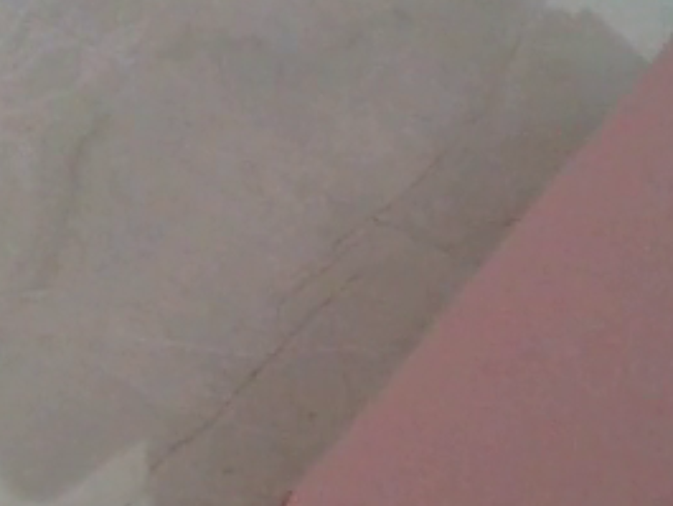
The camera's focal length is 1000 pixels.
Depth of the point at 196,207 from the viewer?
21.6 centimeters.
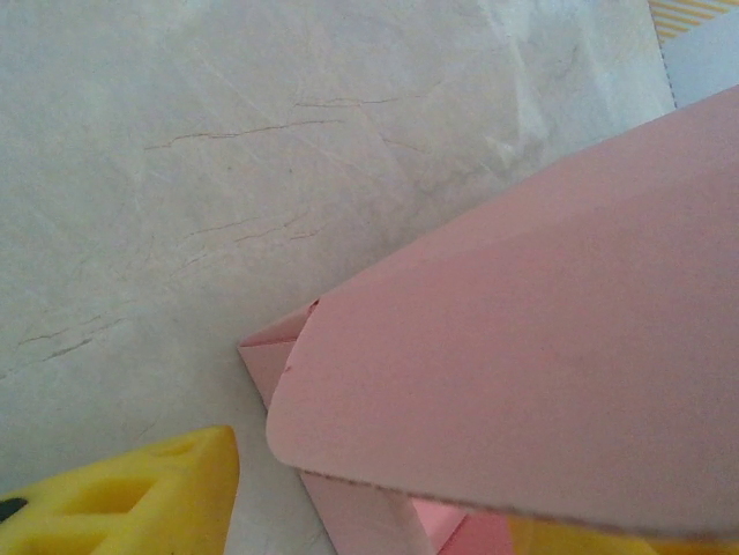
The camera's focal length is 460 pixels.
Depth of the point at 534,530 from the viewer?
7.5 centimeters.
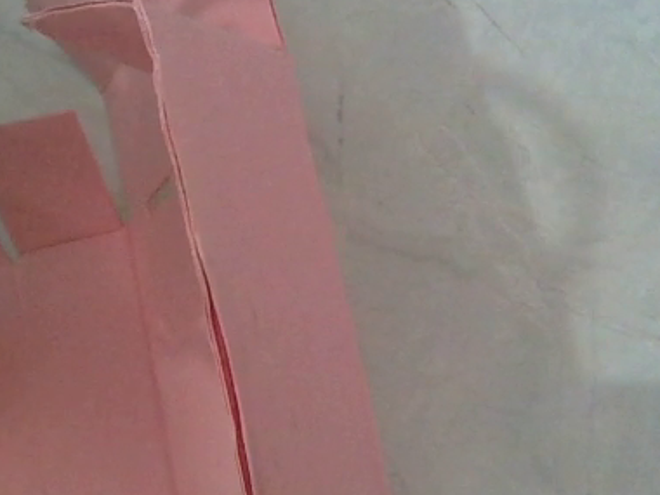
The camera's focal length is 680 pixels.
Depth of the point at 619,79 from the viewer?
23.5 centimeters.
